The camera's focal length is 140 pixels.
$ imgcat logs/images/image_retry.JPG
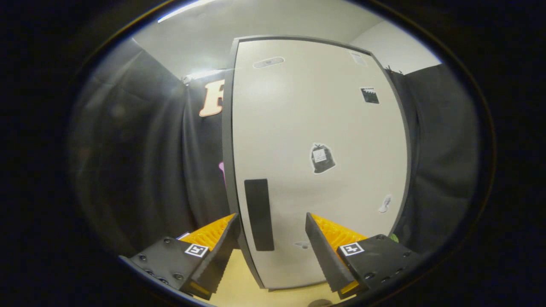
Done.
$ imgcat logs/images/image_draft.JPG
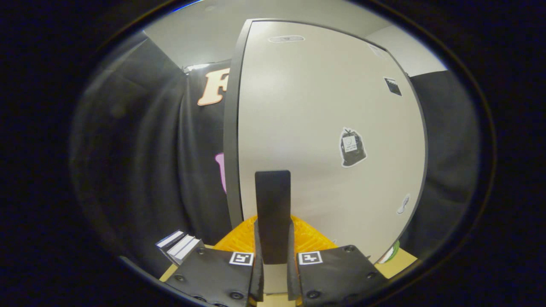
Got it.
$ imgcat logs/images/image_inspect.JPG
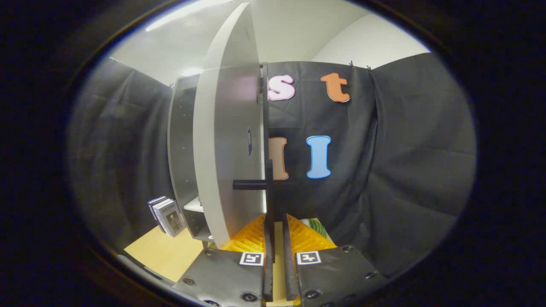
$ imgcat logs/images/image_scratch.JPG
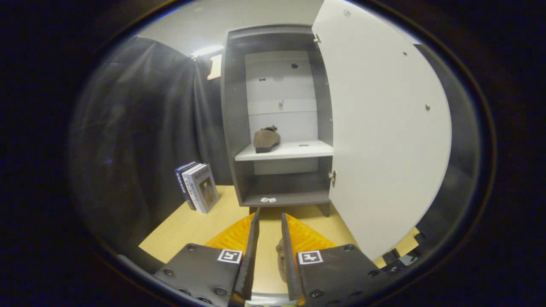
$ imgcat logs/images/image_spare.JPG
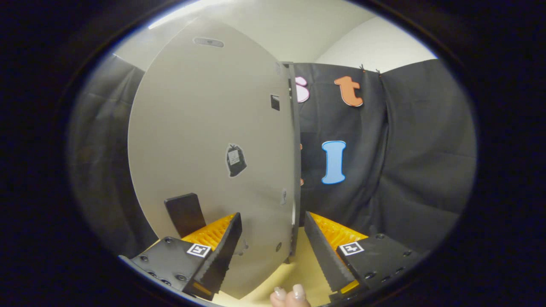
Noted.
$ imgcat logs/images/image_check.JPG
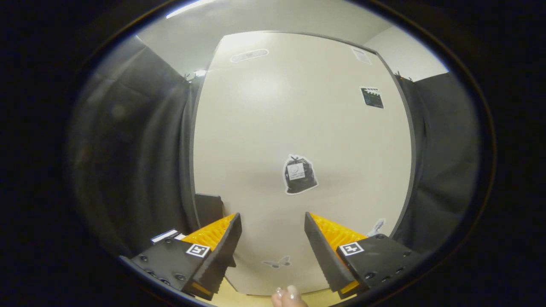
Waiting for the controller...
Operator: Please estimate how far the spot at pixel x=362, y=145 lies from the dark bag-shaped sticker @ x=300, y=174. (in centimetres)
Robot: Around 11.5 centimetres, point to point.
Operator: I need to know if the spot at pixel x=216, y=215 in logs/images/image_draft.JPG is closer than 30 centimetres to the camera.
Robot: No
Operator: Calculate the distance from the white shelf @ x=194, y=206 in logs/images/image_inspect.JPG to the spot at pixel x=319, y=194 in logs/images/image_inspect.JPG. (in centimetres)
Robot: The distance is about 77.0 centimetres.
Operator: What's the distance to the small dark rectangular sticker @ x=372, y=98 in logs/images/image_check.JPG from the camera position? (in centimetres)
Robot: That's 19.7 centimetres.
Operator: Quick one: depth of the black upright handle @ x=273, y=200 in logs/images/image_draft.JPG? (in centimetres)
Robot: Maybe 11.9 centimetres.
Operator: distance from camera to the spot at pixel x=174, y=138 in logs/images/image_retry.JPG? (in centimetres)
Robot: Roughly 68.0 centimetres.
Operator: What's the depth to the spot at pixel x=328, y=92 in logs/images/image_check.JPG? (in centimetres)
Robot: Roughly 20.3 centimetres from the viewpoint.
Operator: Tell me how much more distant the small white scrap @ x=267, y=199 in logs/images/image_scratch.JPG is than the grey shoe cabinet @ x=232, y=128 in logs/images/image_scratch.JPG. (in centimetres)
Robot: by 8.5 centimetres
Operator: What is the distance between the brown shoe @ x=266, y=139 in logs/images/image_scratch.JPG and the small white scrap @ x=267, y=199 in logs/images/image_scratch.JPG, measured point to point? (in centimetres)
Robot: Approximately 26.3 centimetres.
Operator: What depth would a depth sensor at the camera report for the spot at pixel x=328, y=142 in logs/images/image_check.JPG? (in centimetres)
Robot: I'd estimate 19.8 centimetres.
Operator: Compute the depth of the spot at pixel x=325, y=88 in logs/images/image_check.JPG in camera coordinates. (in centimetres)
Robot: The depth is 20.4 centimetres.
